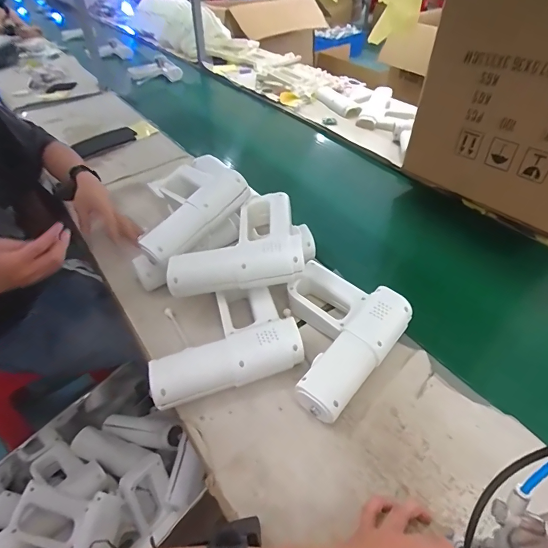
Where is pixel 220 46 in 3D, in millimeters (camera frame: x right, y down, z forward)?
(-258, -1107, 1816)

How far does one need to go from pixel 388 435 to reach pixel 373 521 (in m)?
0.103

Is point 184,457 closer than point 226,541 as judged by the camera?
No

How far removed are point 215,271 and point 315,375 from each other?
8.63 inches

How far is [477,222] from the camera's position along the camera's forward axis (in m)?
0.825

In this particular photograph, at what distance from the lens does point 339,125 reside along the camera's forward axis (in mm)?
1171

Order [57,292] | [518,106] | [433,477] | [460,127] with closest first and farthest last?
[433,477] < [518,106] < [460,127] < [57,292]

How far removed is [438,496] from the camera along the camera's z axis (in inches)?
16.77

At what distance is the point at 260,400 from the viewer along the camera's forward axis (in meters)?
0.524

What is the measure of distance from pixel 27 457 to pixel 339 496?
2.479 feet

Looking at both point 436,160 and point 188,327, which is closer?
point 188,327

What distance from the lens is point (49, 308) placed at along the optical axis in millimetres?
806

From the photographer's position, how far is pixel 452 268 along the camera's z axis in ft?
2.937

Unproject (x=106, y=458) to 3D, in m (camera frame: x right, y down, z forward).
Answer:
(-0.366, 0.403, 0.817)

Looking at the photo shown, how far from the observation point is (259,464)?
1.509 ft

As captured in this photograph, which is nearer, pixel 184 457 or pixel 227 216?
pixel 227 216

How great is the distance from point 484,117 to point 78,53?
2.037 meters

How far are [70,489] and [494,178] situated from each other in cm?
104.0

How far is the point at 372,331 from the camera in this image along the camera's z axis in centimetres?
51.4

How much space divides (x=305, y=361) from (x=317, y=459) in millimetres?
128

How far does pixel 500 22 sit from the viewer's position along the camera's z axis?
2.073 ft

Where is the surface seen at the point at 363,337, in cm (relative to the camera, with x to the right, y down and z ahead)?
(12.3, 8.7, 51.2)

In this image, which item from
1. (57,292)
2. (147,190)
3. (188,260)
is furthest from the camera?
(147,190)
